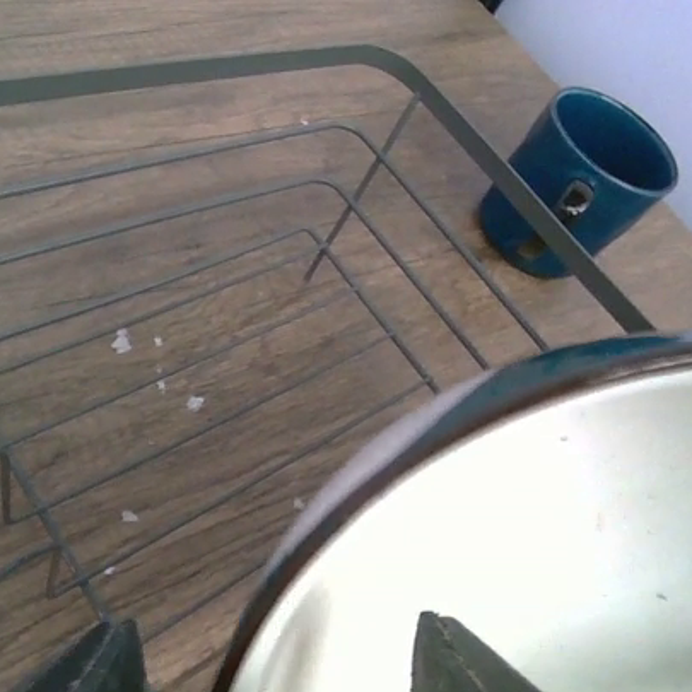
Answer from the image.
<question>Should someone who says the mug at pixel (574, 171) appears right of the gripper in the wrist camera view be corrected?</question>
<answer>no</answer>
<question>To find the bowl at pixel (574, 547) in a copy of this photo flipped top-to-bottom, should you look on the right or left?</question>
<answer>right</answer>
